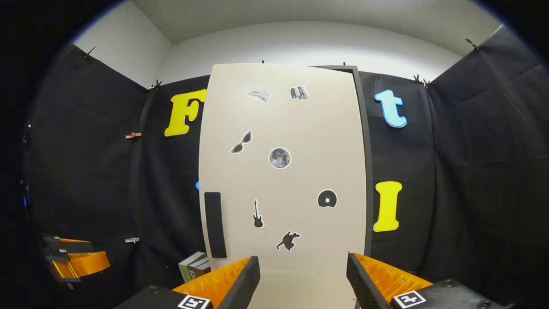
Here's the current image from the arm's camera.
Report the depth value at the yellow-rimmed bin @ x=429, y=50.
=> I can't answer that: there isn't a yellow-rimmed bin in the photo.
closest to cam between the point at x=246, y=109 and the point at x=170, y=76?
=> The point at x=246, y=109.
